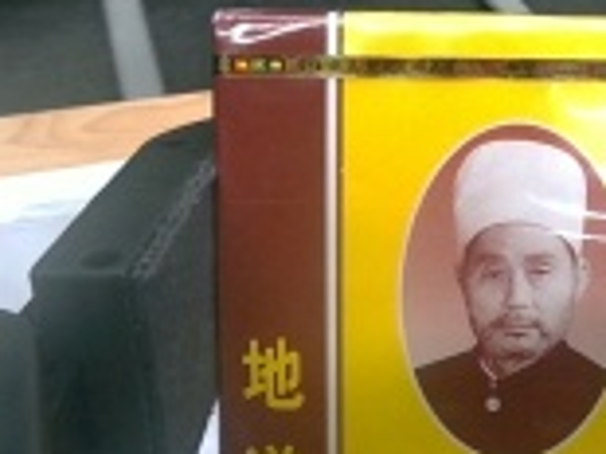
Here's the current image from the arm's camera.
Please determine how far apart the surface at <338, 158> and the surface at <365, 299> are. In millimetres, please. A rough figure will do.
=> 15
Tell me the distance from the viewpoint to the surface at <103, 217>. In millimetres, please. A rough figure will do.
=> 85
What distance separates the box located at <514, 342> from the camera (millimetres)? A rough figure will do. It may not be in the frame, in which case answer absent.
=> 89
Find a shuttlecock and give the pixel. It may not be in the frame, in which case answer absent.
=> absent
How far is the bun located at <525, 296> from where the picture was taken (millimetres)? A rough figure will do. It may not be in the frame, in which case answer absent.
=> absent
